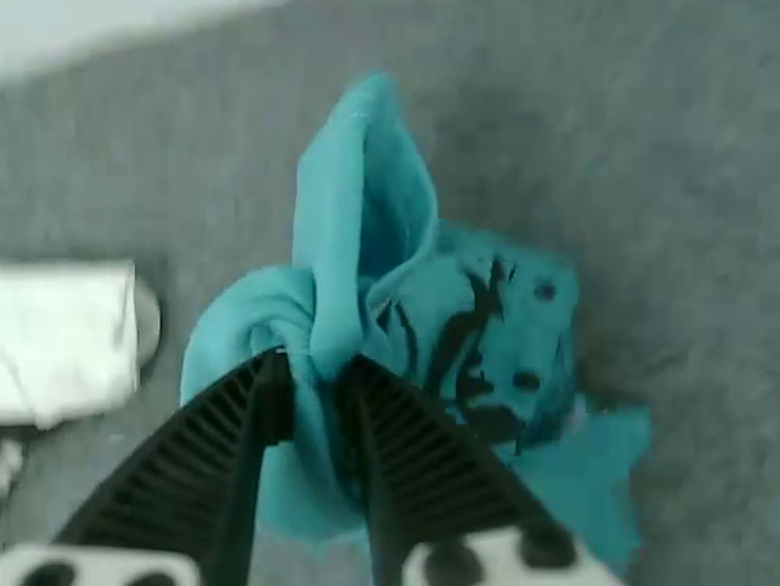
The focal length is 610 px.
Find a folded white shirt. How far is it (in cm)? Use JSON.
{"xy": [26, 344], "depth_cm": 30.1}
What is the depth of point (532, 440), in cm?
25.6
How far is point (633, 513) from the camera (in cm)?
28.3
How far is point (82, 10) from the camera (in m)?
0.375
